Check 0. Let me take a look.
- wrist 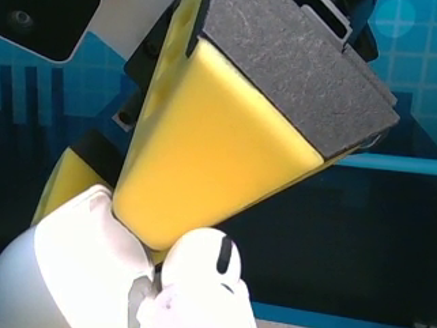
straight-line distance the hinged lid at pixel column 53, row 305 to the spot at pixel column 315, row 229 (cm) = 66.6
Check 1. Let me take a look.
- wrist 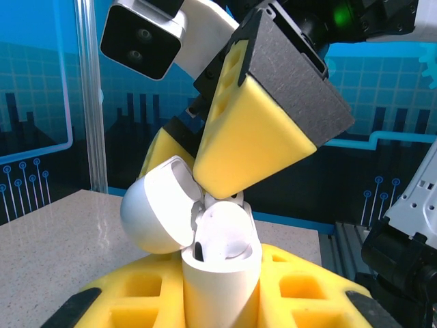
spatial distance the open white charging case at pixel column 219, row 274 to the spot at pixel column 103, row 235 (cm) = 60.1
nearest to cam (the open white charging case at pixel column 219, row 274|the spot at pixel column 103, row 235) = open white charging case at pixel column 219, row 274
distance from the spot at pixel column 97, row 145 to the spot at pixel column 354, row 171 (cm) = 74.2
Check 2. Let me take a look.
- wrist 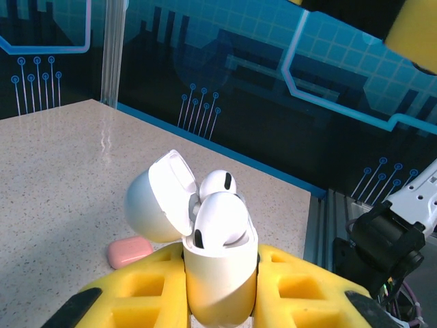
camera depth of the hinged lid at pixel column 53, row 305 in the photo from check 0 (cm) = 5.9
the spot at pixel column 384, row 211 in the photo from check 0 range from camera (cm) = 68.1
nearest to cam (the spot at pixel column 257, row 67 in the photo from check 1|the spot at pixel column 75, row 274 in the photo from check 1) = spot at pixel column 257, row 67 in the photo from check 1
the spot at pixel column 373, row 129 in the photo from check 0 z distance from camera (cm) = 12.1
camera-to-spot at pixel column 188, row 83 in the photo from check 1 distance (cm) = 71.9
